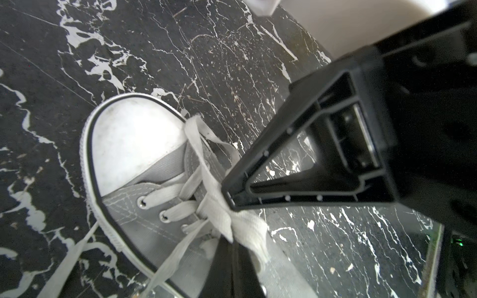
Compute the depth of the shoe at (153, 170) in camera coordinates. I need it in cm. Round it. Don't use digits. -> eleven centimetres
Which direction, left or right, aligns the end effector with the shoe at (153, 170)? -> left
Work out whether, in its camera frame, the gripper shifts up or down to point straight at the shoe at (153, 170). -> up
